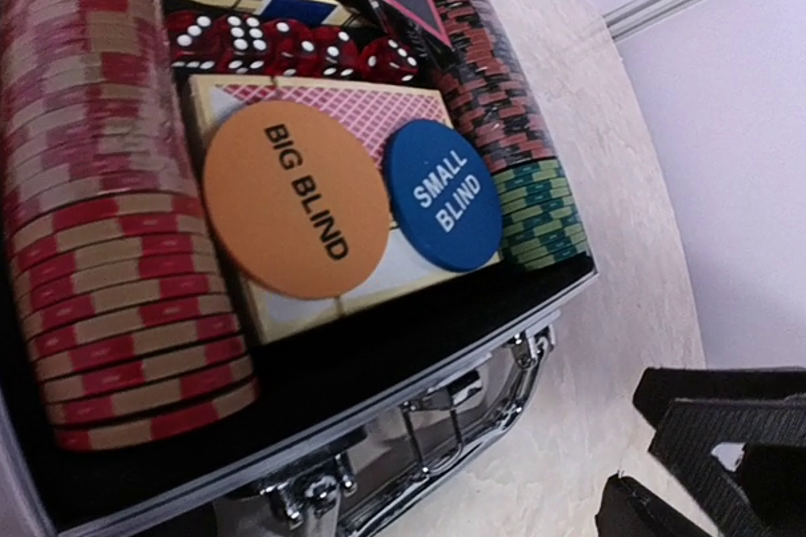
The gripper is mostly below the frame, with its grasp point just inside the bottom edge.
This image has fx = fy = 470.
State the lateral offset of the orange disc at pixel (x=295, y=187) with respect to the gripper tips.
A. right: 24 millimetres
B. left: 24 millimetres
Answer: B.
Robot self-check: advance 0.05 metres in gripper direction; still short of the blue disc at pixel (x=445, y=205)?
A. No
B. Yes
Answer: B.
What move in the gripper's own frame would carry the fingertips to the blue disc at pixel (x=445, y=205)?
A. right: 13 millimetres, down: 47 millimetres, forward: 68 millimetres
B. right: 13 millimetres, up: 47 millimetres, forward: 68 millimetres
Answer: B.
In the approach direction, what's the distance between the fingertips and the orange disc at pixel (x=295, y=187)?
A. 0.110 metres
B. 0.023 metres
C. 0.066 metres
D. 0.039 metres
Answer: D.
